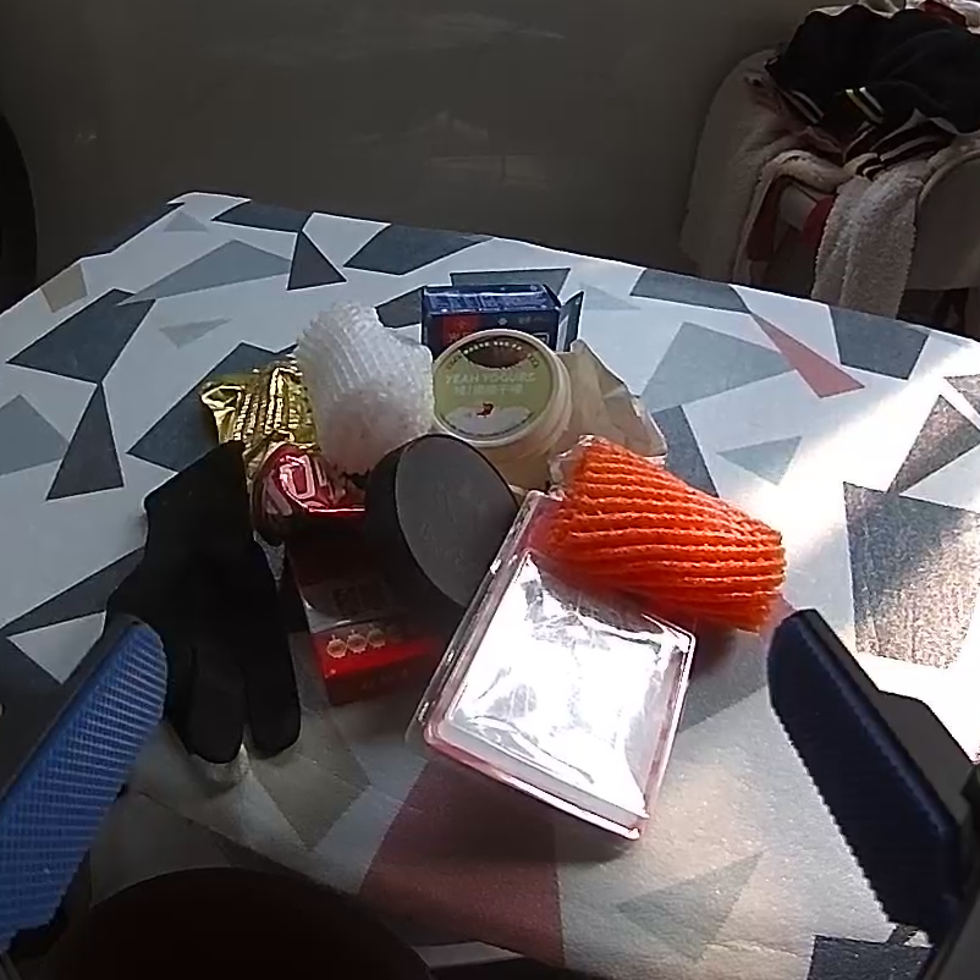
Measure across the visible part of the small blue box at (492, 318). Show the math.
Actual span ≈ 10.2 cm
Endpoints: (421, 321), (579, 316)
Apparent span = √((579 − 421)² + (321 − 316)²) = 158 px
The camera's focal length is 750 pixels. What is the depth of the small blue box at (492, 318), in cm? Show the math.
Distance = focal length × actual span ÷ apparent span = 750 × 10.2 ÷ 158 = 48.4 cm
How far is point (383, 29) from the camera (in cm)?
116.3
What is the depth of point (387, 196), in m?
1.35
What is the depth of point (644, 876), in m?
0.25
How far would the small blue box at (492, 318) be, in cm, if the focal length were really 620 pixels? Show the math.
Distance = focal length × actual span ÷ apparent span = 620 × 10.2 ÷ 158 = 40.0 cm
